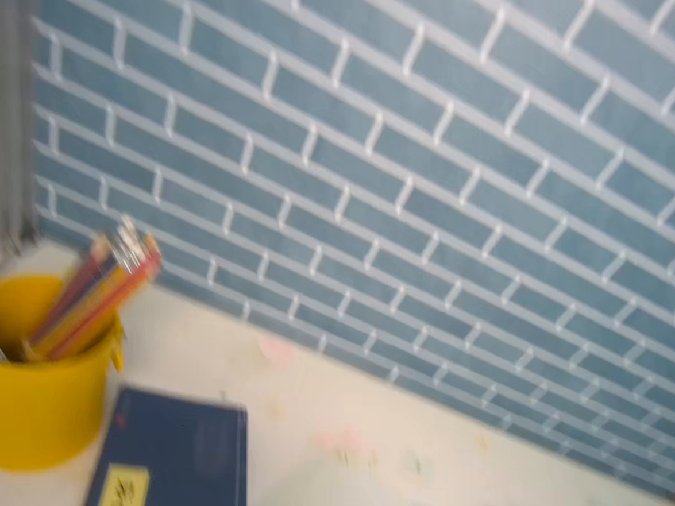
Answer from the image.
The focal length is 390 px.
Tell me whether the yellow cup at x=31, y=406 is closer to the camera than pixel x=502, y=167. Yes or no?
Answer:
Yes.
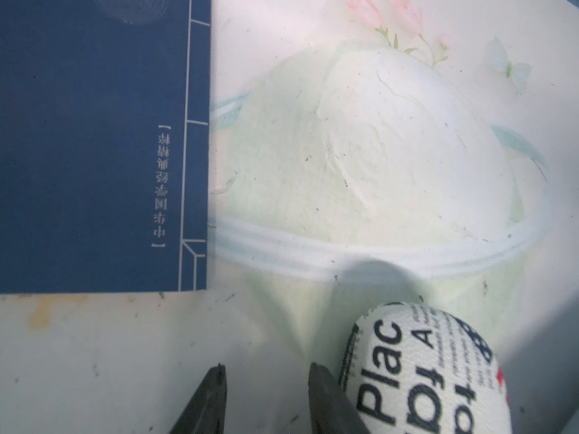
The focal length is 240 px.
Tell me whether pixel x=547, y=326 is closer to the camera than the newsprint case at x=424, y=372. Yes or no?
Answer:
No.
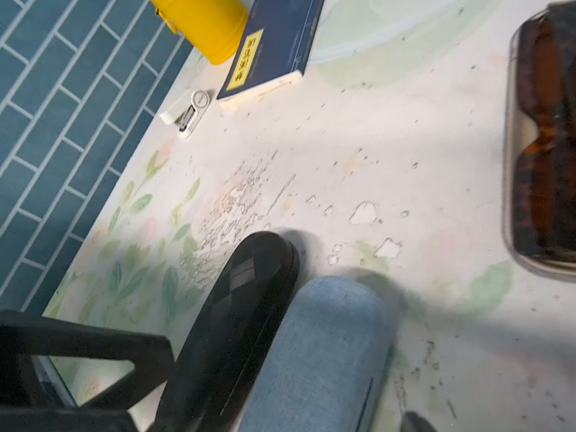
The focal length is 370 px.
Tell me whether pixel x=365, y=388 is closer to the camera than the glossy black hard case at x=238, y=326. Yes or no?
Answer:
Yes.
